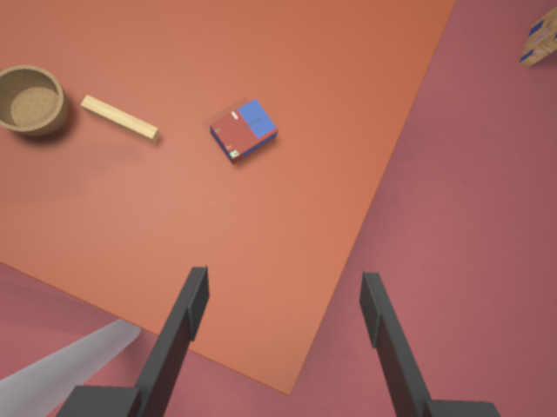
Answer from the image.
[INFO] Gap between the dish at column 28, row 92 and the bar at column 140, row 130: 0.014 metres
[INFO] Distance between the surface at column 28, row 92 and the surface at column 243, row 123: 0.262 metres
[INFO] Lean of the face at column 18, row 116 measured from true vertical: 89°
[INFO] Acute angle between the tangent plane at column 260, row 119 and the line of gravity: 90°
